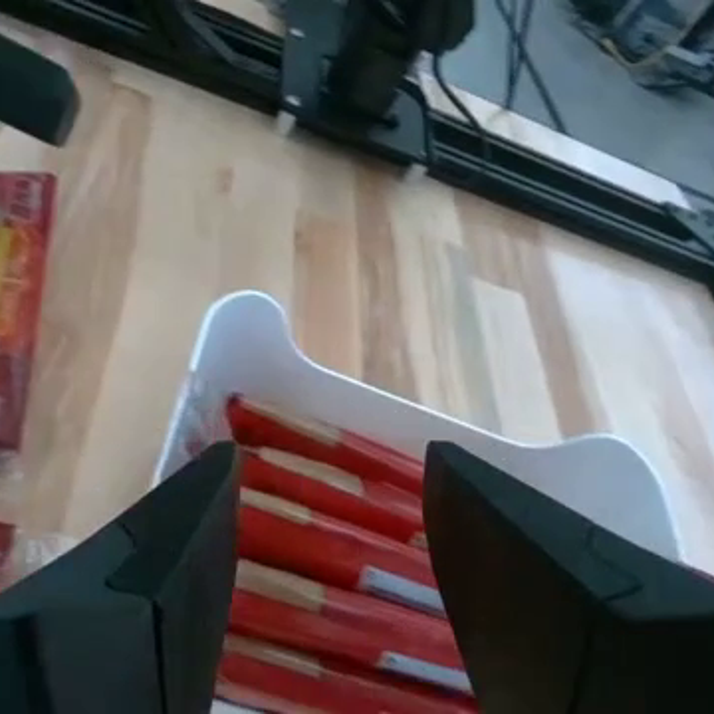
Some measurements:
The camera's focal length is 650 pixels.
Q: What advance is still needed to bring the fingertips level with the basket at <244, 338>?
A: 13.4 centimeters or so.
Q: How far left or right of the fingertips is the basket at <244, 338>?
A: Roughly 2.2 centimeters left.
